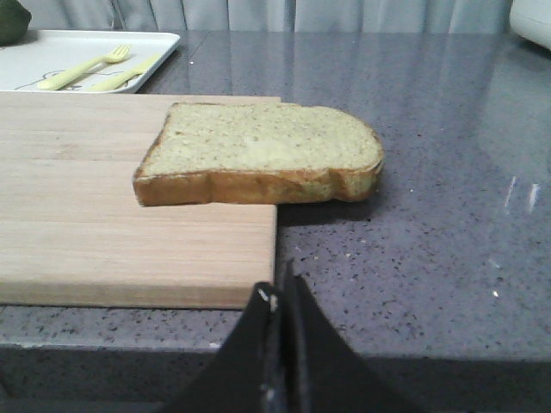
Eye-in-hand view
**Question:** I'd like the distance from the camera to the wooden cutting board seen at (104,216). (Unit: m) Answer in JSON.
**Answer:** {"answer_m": 0.224}

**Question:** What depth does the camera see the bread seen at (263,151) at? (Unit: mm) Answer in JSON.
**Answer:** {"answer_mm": 254}

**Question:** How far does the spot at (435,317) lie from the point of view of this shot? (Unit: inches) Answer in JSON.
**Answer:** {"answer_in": 7.4}

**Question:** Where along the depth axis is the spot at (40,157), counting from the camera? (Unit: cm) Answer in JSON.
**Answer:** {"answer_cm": 27.9}

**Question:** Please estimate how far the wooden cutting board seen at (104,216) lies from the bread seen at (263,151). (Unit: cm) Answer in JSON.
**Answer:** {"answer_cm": 9.6}

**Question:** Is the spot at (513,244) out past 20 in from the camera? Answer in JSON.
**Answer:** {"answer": false}

